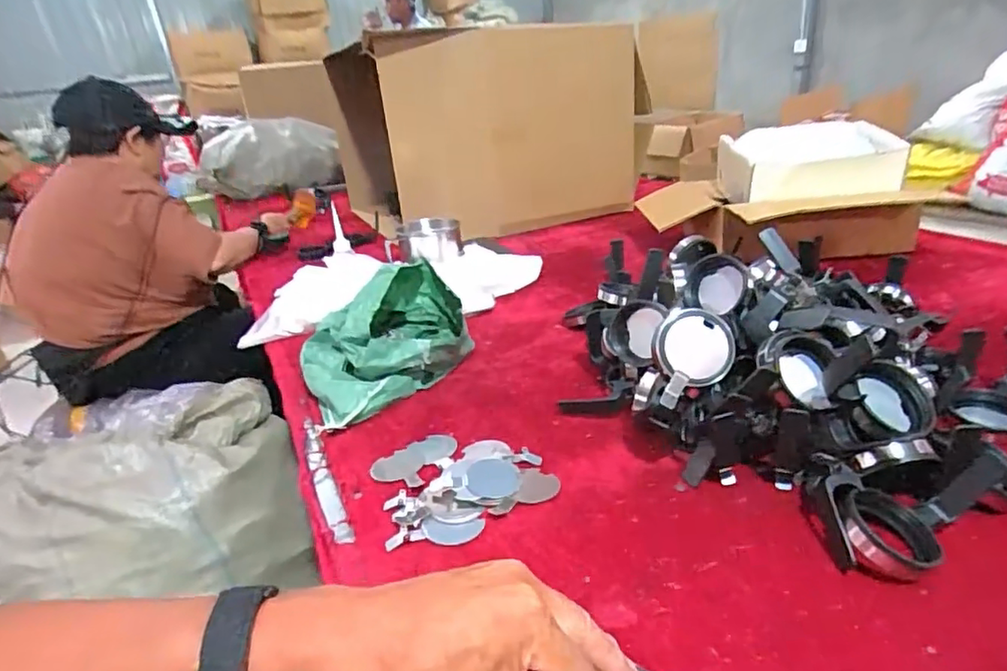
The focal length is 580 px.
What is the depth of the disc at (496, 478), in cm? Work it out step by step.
Edge pixels: (465, 478), (520, 478)
True size ≈ 5.6 cm
Size in the image = 520 − 465 = 55 px
Depth = focal length × true size / size in the image = 580 × 5.6 / 55 = 59.1 cm
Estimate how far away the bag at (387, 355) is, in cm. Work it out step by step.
Edge pixels: (303, 379), (459, 300)
True size ≈ 24.0 cm
Size in the image = √((459 − 303)² + (379 − 300)²) = 175 px
Depth = focal length × true size / size in the image = 580 × 24.0 / 175 = 79.5 cm
